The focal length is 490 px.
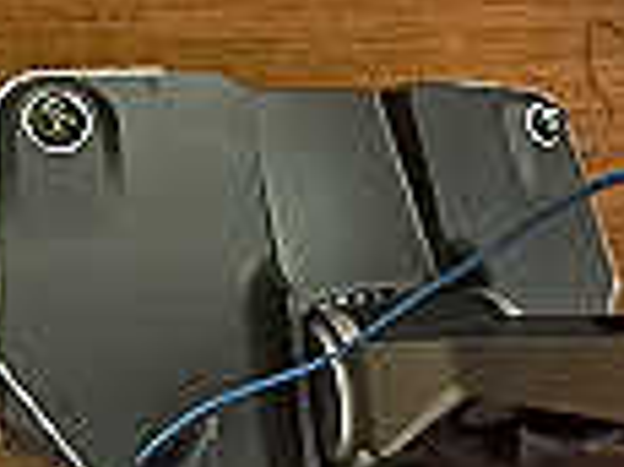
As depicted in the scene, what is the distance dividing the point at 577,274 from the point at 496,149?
180 millimetres

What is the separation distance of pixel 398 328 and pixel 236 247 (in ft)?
0.510

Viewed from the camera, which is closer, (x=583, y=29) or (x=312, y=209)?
(x=312, y=209)

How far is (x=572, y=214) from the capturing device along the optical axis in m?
0.611

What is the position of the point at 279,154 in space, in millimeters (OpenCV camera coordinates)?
(-34, -80, 502)

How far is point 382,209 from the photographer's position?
533mm

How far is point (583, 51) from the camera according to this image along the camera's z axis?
98.9 centimetres

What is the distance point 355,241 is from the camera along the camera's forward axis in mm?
503

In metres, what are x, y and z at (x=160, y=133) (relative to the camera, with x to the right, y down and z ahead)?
(-0.134, -0.089, 0.428)

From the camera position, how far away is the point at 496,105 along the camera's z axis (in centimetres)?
59.8

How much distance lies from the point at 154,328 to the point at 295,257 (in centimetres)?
14.5

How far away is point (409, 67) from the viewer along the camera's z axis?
0.872 metres

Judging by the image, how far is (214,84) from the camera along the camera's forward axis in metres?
0.459

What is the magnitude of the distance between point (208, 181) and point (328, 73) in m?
0.479

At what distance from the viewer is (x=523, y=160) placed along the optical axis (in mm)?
588

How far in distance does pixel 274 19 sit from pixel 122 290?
566mm

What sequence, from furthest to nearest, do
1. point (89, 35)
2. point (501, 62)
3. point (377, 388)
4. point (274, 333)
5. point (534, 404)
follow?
point (501, 62) → point (89, 35) → point (274, 333) → point (377, 388) → point (534, 404)

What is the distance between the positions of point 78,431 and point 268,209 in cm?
24.3

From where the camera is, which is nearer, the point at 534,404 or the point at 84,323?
the point at 534,404

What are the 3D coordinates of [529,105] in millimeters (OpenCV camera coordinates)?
(260, -153, 605)

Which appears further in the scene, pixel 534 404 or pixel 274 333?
pixel 274 333

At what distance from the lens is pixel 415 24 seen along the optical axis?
0.862 meters

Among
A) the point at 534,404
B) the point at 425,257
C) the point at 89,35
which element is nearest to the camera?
the point at 534,404
